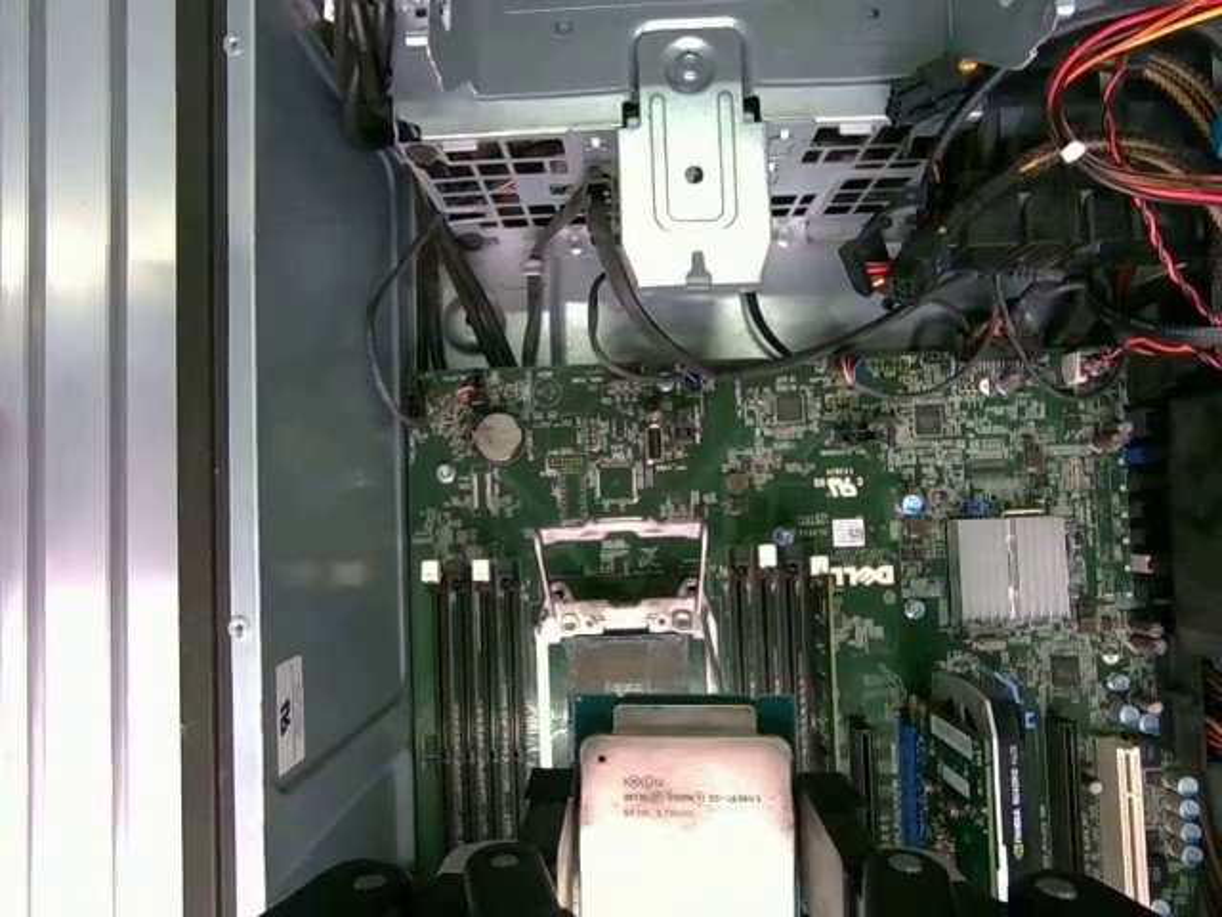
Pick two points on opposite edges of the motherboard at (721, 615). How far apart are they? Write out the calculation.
Physical size ≈ 31.0 cm
Endpoints: (412, 597), (1164, 642)
Apparent size = sqrt((1164 - 412)^2 + (642 - 597)^2) = 753 px
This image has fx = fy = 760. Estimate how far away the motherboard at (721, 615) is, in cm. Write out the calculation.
Distance = focal length * physical size / apparent size = 760 * 31.0 / 753 = 31.3 cm
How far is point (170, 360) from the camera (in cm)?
35.0
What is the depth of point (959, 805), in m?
0.261
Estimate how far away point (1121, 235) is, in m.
0.244
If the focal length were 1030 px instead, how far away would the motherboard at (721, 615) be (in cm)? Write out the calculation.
Distance = focal length * physical size / apparent size = 1030 * 31.0 / 753 = 42.4 cm
